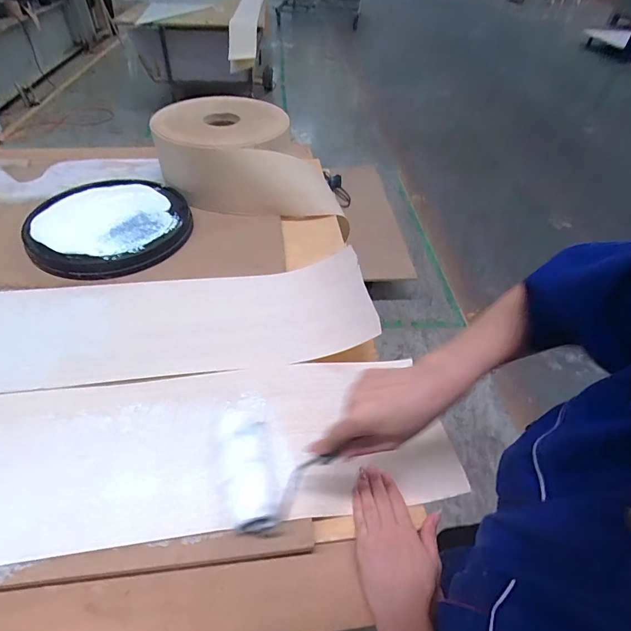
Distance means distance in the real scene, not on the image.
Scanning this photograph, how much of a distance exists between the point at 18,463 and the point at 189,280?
0.374m

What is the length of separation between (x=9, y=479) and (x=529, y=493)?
1.844 ft

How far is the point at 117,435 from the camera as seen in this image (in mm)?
501

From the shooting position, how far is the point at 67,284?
697 mm

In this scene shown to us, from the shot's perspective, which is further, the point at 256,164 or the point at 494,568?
the point at 256,164

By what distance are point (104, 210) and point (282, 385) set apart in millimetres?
575

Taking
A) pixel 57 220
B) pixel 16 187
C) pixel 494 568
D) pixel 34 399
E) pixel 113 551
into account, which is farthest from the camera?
pixel 16 187

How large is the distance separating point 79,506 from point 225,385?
222mm

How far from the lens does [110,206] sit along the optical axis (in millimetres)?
825

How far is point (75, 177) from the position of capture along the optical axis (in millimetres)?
973

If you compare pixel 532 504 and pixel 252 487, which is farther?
pixel 252 487

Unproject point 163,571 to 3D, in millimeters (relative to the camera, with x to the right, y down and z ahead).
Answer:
(-169, 285, 418)

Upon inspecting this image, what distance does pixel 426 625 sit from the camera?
0.369 m

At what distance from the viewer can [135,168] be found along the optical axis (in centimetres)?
101.2

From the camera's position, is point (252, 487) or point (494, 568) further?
point (252, 487)

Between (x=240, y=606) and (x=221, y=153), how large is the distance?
2.512ft

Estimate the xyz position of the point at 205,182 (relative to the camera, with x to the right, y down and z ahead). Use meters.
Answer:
(-0.245, -0.293, 0.847)

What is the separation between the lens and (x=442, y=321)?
6.769 feet

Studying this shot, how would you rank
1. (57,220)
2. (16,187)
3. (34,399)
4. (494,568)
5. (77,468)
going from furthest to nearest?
(16,187) → (57,220) → (34,399) → (77,468) → (494,568)

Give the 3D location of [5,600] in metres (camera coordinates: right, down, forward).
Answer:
(-0.326, 0.300, 0.394)

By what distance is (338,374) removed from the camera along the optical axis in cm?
58.9

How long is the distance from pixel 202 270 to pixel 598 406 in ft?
2.198

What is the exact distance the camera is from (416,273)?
222.0 cm
